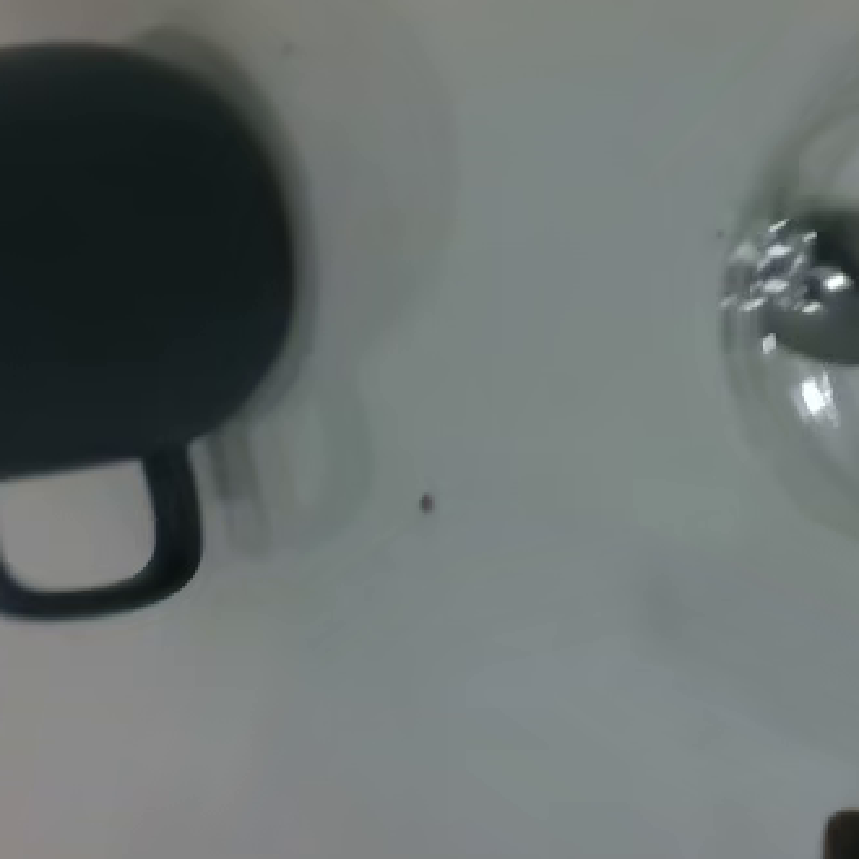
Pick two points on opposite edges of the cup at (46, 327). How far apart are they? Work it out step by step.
Actual span ≈ 12.2 cm
Opposite edges: (46, 45), (46, 618)
Apparent span = 618 - 45 = 573 px
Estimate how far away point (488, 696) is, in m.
0.353
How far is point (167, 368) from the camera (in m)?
0.334
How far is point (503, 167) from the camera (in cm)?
31.6
